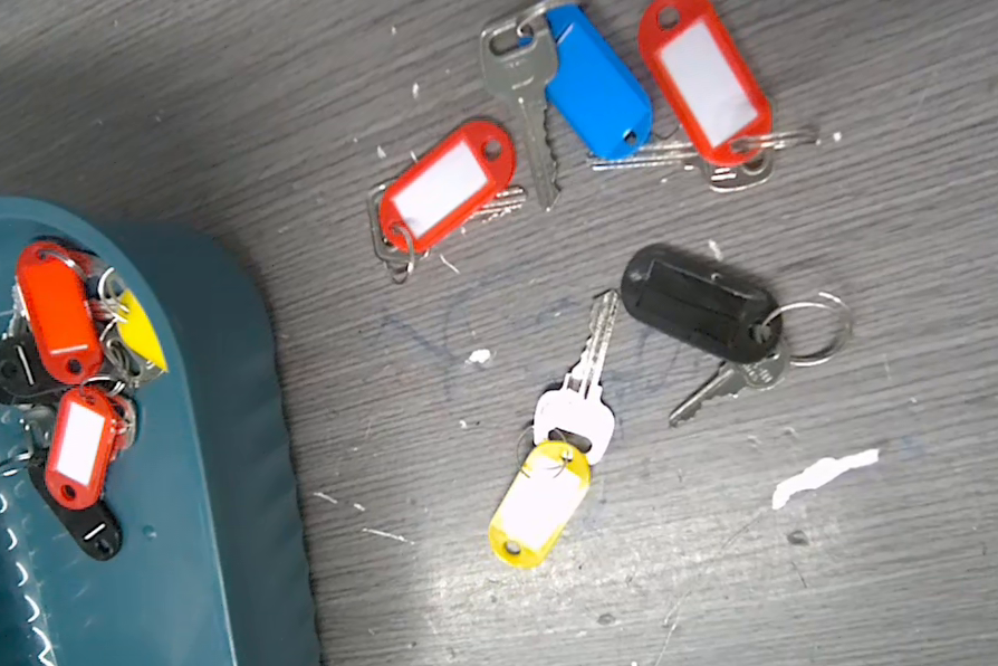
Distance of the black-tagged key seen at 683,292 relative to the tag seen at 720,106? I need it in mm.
50
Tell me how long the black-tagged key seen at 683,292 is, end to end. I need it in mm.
49
